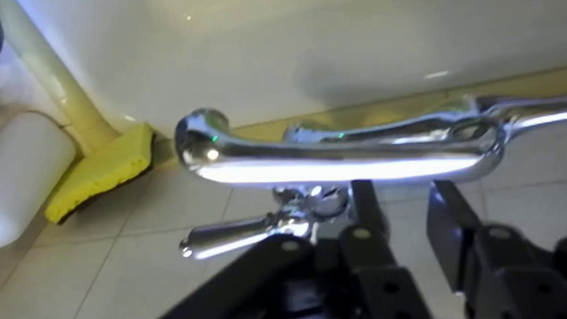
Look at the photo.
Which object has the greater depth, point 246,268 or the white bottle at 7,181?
white bottle at 7,181
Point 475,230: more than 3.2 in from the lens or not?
yep
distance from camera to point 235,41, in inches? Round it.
23
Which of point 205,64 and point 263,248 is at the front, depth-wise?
point 263,248
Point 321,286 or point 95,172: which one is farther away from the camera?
point 95,172
